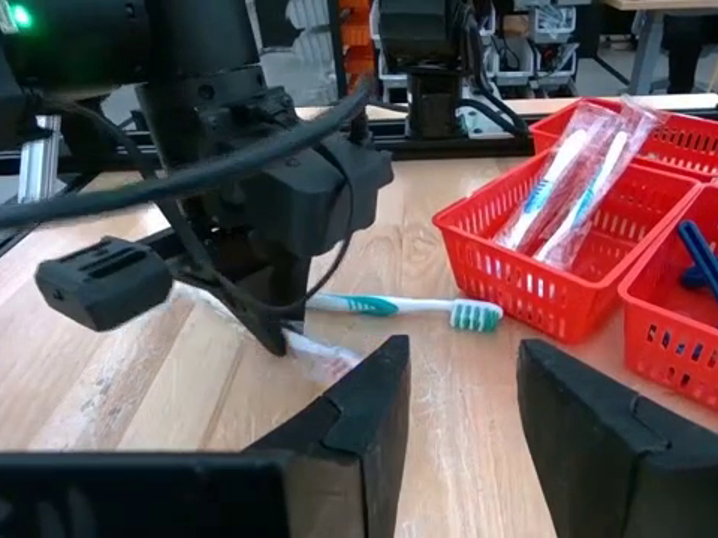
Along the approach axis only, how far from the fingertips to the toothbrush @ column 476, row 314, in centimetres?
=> around 17.3 cm
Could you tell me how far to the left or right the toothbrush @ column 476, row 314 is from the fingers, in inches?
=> 1.1 in to the right
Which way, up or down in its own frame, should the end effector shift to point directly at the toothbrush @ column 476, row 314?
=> down
